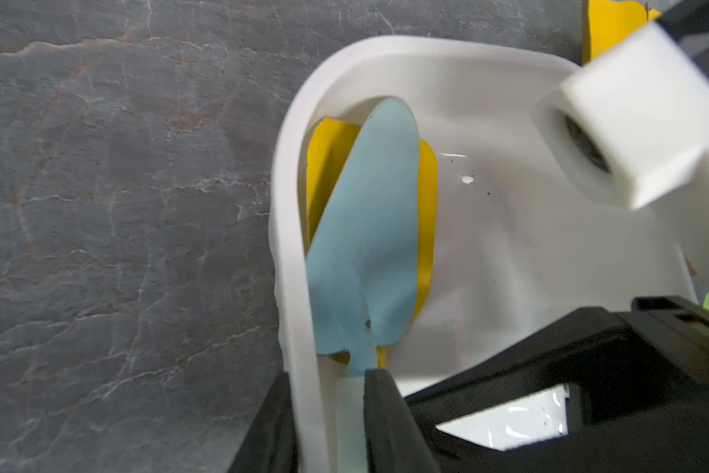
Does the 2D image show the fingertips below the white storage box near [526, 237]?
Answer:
yes
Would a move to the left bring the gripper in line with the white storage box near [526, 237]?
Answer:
no
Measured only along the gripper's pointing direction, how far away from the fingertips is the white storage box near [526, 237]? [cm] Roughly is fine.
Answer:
10 centimetres
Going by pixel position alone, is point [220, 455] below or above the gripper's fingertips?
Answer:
below
